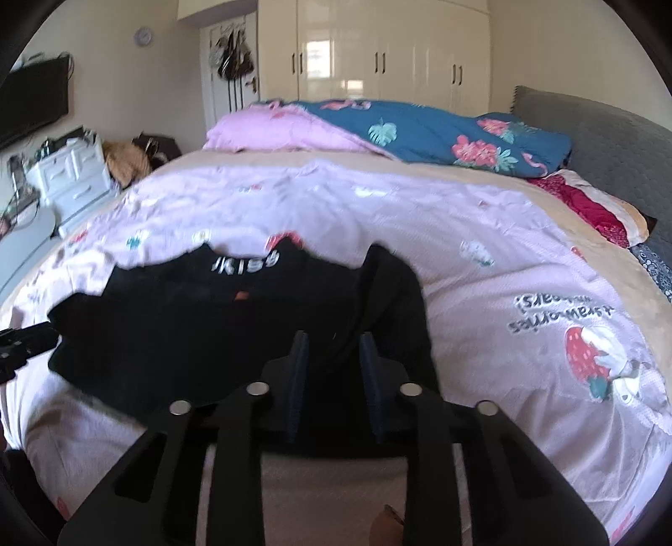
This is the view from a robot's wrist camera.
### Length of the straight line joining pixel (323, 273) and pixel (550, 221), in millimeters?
Close to 526 millimetres.

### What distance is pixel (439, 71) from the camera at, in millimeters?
About 1793 millimetres from the camera.

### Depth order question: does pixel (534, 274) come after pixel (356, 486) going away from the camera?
Yes

